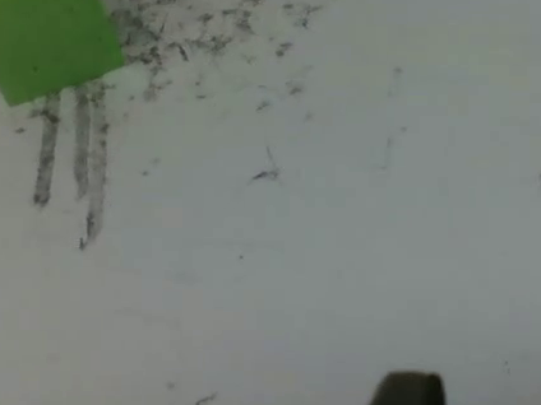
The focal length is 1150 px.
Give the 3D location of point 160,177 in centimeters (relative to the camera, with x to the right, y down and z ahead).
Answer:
(-2.9, -0.7, 31.4)

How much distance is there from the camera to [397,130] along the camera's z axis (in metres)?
0.312

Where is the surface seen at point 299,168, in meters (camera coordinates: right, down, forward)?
(0.008, -0.009, 0.307)

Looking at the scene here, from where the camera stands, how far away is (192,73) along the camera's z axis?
344 millimetres

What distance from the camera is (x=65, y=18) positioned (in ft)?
1.095

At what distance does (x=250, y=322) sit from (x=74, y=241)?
0.056 metres

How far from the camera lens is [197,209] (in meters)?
0.303

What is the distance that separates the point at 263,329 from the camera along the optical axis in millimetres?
271

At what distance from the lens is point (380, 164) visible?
0.993 feet

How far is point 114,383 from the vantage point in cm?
26.8

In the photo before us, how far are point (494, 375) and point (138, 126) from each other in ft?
0.430

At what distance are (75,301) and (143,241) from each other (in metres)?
0.022

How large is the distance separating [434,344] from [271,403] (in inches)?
1.50

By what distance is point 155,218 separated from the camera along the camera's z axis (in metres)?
0.303

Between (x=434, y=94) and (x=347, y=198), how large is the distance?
0.045 metres

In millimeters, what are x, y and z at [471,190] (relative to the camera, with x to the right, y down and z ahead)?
(51, -3, 291)

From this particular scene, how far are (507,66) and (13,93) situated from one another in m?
0.141

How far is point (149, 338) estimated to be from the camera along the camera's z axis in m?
0.276
